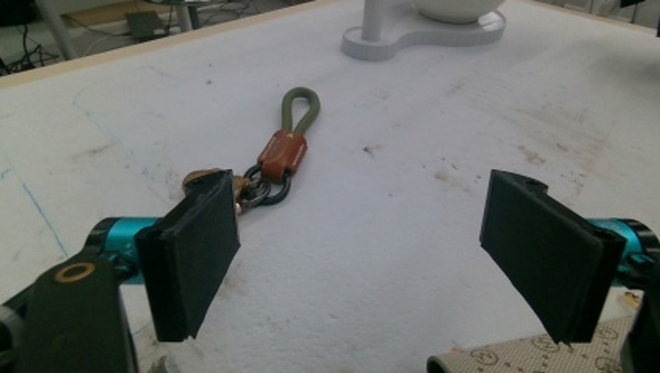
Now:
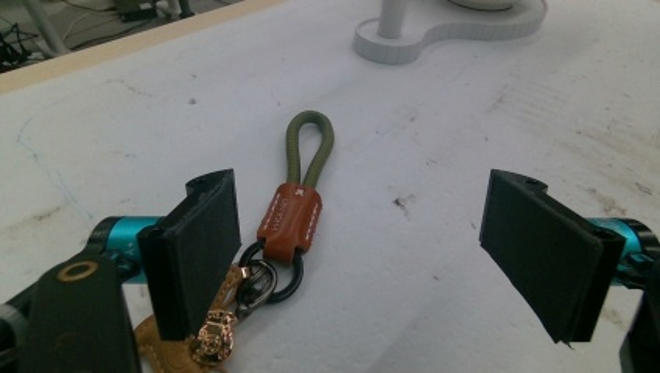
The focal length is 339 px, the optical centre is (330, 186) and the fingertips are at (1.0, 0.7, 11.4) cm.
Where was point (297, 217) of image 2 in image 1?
[288, 150]
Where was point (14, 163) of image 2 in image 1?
[72, 118]
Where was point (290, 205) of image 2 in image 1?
[282, 143]
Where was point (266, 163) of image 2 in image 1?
[266, 122]
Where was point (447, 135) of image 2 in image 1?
[411, 109]
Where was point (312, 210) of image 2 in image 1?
[299, 148]
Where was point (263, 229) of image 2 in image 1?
[262, 157]
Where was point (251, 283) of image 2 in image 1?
[251, 189]
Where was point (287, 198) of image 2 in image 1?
[280, 139]
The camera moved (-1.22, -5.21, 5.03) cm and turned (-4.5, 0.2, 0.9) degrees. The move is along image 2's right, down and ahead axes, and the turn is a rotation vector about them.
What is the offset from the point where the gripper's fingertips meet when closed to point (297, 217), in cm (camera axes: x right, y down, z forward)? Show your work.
Same point in image 1: (288, 150)
Lens distortion: small
Corrected for the turn = (288, 150) rotated by (4.5, -0.2, -0.9) degrees = (286, 123)
Disparity in y = 123 - 217 = -94 px
Pixels from centre = 123 - 186 = -63 px
Depth = (focal length * move down - pixels from centre * move ahead) / disparity = (339 * (-5.21) - (-63) * 5.03) / (-94) = (-1766.19 - (-316.89)) / (-94) = -1449.3 / (-94) = 15.4 cm
Right of the camera = (x - centre x) * depth / focal length = (297 - 330) * 15.4 / 339 = -1.5 cm
Down from the camera = (y - centre y) * depth / focal length = (217 - 186) * 15.4 / 339 = 1.4 cm
From the fingertips = (right, down, depth) - fingertips = (-1.5, 1.4, 15.4) - (1.0, 0.7, 11.4) = (-2.5, 0.7, 4.0) cm
Is that point where the fingertips would close? no
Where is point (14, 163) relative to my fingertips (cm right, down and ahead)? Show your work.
Same point in image 1: (72, 118)
Lens distortion: small
Corrected for the turn = (72, 118) rotated by (4.5, -0.2, -0.9) degrees = (64, 94)
Disparity in y = 94 - 163 = -69 px
Pixels from centre = 94 - 186 = -92 px
Depth = (focal length * move down - pixels from centre * move ahead) / disparity = (339 * (-5.21) - (-92) * 5.03) / (-69) = (-1766.19 - (-462.76)) / (-69) = -1303.43 / (-69) = 18.9 cm
Right of the camera ≈ -17.8 cm
Down from the camera ≈ -1.3 cm
From the fingertips = (right, down, depth) - fingertips = (-17.8, -1.3, 18.9) - (1.0, 0.7, 11.4) = (-18.8, -2.0, 7.5) cm
Is that point where the fingertips would close? no
